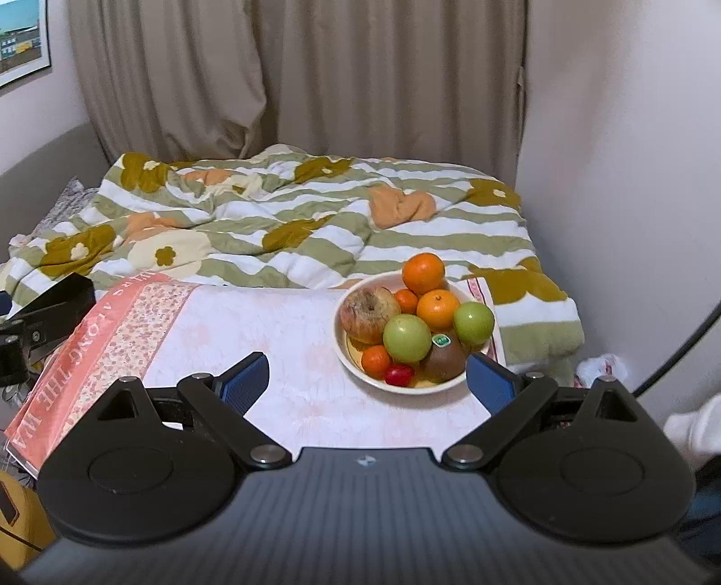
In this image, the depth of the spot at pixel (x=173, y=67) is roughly 110.0 cm.
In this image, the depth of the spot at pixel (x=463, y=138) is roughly 142.2 cm.
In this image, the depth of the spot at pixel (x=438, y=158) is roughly 148.4 cm.
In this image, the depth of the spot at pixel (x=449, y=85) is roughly 124.9 cm.
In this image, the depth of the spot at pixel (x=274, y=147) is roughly 139.8 cm.
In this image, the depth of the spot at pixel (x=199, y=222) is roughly 101.3 cm.
